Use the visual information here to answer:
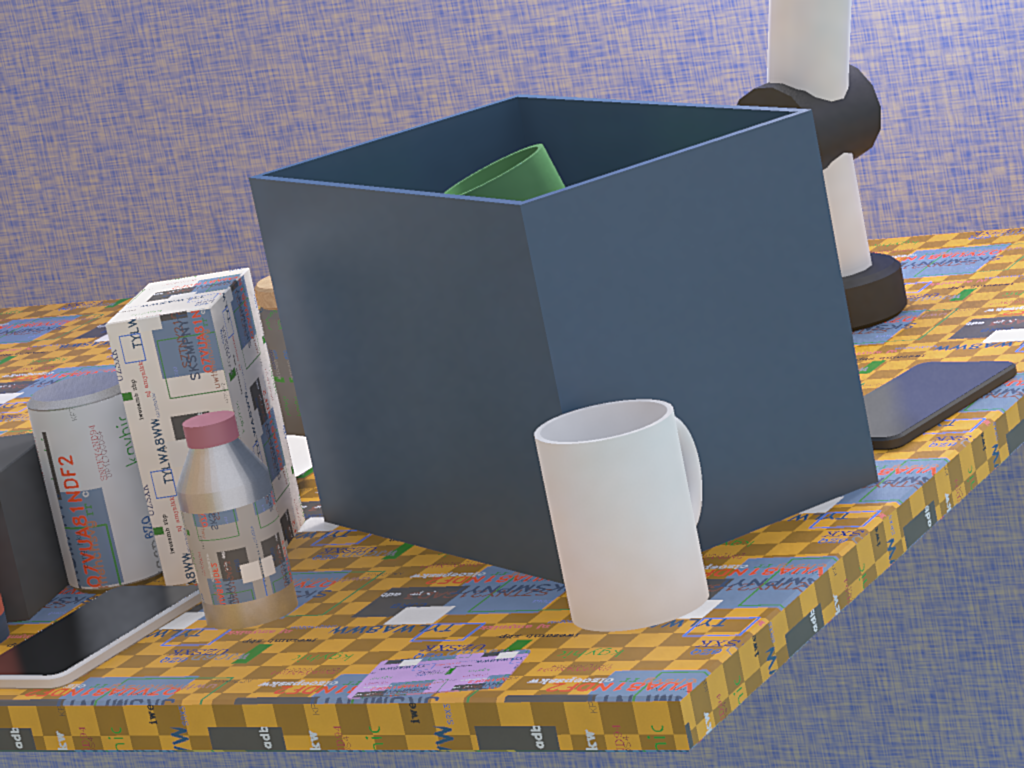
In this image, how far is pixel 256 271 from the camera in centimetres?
290.4

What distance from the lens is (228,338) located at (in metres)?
2.08

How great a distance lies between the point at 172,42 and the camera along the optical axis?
9.426 feet

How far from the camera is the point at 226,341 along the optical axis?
2073 millimetres

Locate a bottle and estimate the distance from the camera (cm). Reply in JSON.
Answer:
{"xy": [232, 527], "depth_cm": 197.7}

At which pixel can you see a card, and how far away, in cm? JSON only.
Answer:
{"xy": [439, 674], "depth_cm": 184.0}

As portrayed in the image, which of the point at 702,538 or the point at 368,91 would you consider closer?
the point at 702,538

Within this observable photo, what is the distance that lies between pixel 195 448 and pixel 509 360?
0.19 meters

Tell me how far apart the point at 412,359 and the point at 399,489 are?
0.320 ft

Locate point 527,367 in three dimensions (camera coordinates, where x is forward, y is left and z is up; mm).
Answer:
(1915, -8, 9)

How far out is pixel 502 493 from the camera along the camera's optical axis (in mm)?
1979

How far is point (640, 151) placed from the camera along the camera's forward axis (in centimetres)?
211.6

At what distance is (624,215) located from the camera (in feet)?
6.26

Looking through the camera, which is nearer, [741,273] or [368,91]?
[741,273]

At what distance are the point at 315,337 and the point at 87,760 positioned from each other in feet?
3.73

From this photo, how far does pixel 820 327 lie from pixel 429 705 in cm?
34.4

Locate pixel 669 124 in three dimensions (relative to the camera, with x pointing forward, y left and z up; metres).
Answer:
(2.082, -0.093, 0.153)

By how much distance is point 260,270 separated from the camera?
114.23 inches

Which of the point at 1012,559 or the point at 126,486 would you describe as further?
the point at 1012,559
